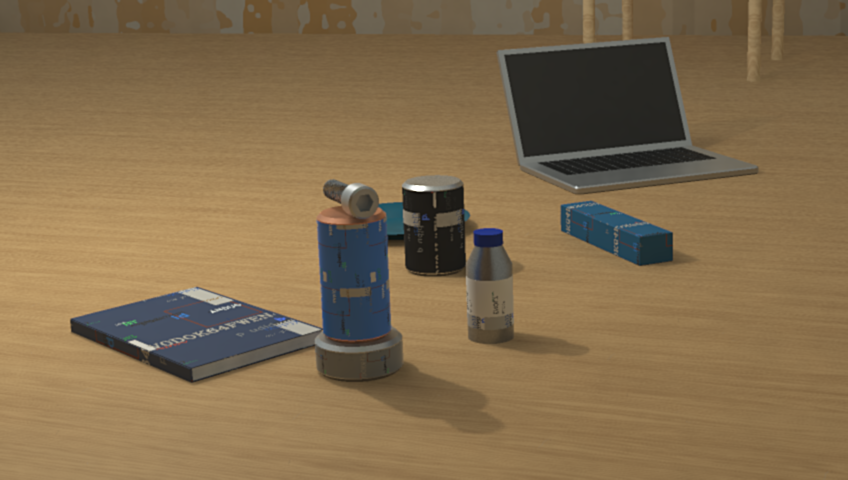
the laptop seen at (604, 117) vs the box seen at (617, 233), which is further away The laptop
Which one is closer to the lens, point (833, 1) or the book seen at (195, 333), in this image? The book seen at (195, 333)
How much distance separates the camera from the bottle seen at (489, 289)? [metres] 1.40 m
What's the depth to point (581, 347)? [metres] 1.40 m
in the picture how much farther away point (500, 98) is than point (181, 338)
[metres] 1.60 m
